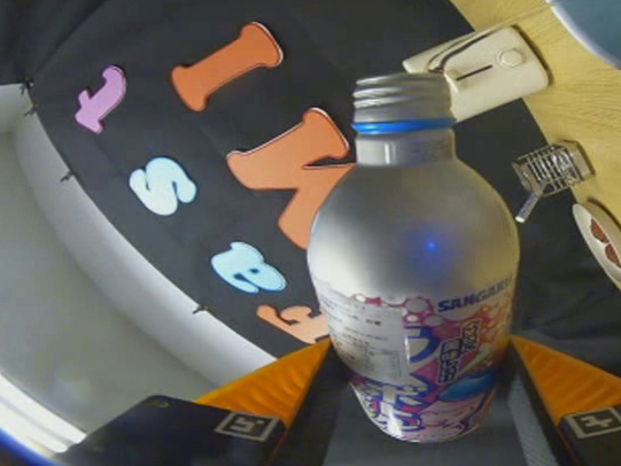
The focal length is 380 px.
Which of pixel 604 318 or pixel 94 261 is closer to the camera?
pixel 604 318

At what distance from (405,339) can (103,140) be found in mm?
1098

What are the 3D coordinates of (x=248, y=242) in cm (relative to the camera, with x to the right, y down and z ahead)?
(-18.4, 3.4, 109.5)

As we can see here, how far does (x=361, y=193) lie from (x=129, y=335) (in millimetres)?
1929

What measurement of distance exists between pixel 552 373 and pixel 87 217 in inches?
62.10

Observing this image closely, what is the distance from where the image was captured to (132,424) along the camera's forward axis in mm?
81

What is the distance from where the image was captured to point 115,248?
1.379 m

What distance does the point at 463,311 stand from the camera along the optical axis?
0.094m

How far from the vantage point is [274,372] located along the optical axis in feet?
0.408

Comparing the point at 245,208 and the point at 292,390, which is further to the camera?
the point at 245,208

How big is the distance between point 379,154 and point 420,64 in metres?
0.396

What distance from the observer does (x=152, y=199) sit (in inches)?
40.74

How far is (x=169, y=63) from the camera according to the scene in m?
0.774

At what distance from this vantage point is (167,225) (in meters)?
1.096

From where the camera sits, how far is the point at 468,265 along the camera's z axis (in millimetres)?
90

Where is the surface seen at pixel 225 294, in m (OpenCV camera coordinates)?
(-0.302, 0.241, 1.275)

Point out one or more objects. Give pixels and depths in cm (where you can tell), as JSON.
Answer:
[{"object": "bottle", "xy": [413, 265], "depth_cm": 9.1}, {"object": "white disc", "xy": [603, 242]}, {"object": "tiny wire basket", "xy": [551, 168]}, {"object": "larger cream clamp", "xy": [482, 70], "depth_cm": 39.1}]

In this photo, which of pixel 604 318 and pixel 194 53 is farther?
pixel 604 318
